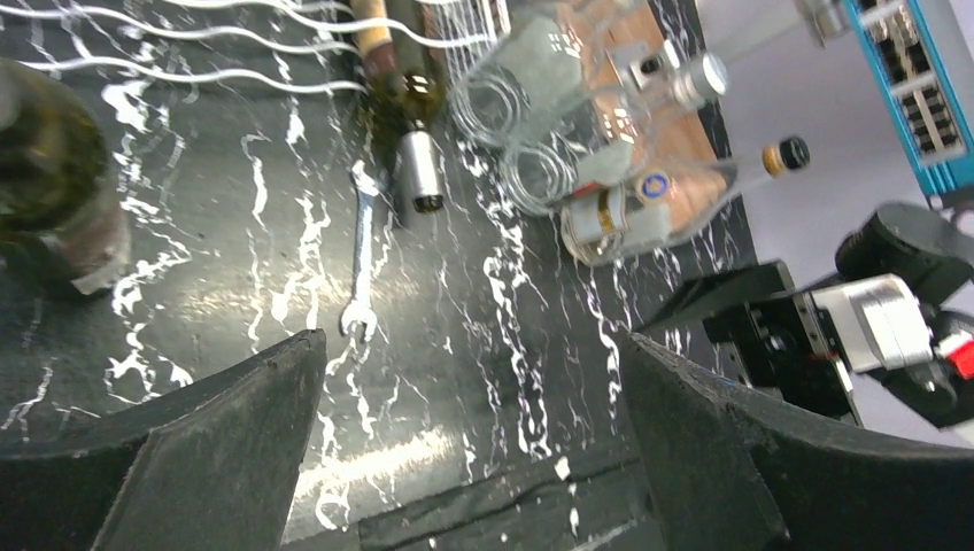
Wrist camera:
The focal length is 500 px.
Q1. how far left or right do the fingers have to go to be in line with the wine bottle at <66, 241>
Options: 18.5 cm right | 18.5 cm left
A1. 18.5 cm left

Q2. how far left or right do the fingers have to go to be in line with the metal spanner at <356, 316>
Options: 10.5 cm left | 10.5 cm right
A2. 10.5 cm left

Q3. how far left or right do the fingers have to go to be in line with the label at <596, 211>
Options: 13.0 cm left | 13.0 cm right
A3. 13.0 cm right

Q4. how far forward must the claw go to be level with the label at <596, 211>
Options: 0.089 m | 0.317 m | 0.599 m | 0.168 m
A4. 0.317 m

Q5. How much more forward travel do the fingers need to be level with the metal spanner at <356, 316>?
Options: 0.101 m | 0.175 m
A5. 0.175 m

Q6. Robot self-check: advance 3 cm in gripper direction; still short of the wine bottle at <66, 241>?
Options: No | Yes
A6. Yes

